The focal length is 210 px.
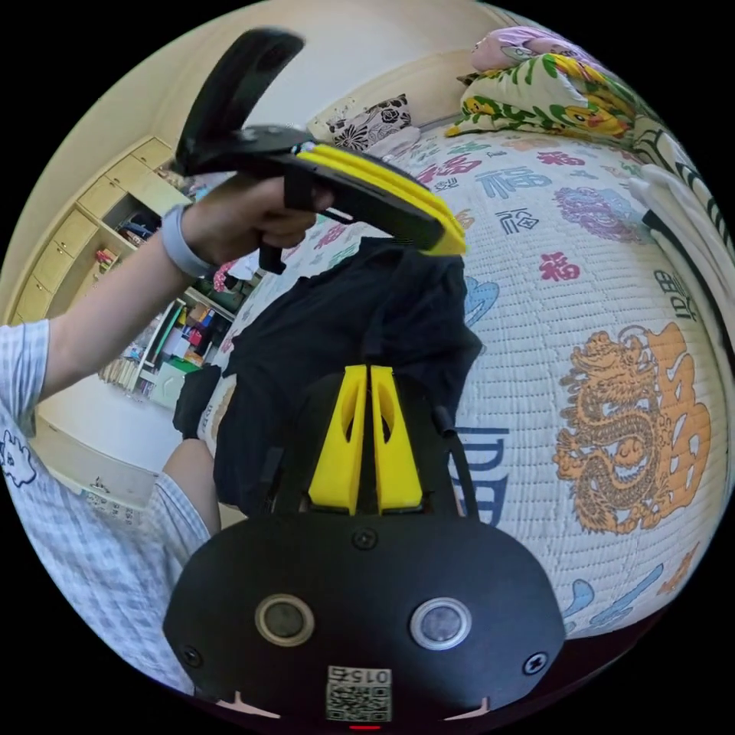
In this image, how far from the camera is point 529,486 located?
0.397ft

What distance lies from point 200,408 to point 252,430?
45.3cm

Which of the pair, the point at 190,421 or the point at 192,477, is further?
the point at 190,421

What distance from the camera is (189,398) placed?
2.024 ft

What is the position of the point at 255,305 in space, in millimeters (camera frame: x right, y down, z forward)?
(-431, -262, 739)

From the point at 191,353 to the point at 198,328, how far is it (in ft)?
1.08

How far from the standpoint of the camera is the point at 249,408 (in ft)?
1.25

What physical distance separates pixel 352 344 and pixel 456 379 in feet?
0.52

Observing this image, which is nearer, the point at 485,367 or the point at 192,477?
the point at 485,367

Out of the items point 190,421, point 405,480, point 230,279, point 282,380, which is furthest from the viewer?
point 230,279

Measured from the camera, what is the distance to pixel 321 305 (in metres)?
0.38

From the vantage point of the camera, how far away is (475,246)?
246mm

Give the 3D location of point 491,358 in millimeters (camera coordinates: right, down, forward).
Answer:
(115, -14, 181)

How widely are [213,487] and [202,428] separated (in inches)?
7.74

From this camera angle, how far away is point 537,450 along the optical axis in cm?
12.9

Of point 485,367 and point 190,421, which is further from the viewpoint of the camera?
point 190,421

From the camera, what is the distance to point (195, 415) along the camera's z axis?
1.948 ft

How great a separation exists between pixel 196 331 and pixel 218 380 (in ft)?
7.54

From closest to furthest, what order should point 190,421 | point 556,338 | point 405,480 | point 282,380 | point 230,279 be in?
point 405,480 < point 556,338 < point 282,380 < point 190,421 < point 230,279

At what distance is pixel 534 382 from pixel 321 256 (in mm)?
592

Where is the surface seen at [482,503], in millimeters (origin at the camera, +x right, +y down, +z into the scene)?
(89, 100, 134)

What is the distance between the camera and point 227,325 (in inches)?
86.78

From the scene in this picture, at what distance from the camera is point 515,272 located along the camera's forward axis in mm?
197
